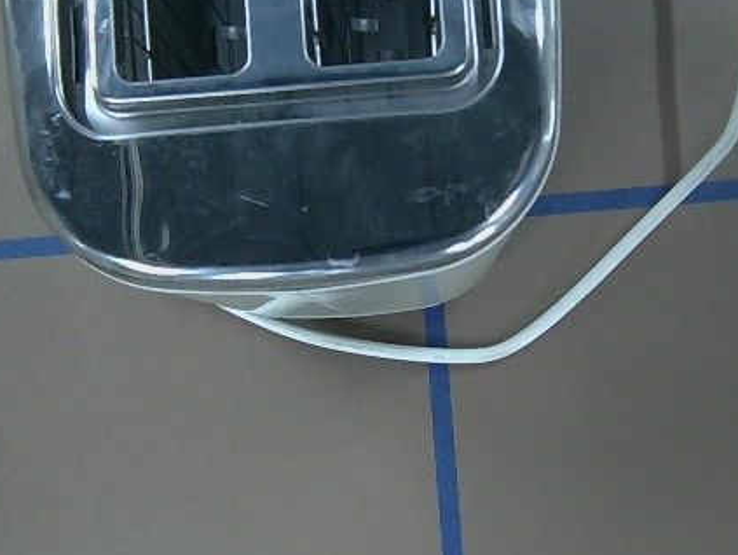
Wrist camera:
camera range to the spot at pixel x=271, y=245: 21.8 cm
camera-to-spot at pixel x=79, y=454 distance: 40.0 cm
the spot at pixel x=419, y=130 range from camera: 21.7 cm
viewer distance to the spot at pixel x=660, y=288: 38.7 cm
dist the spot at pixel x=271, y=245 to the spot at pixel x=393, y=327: 18.2 cm
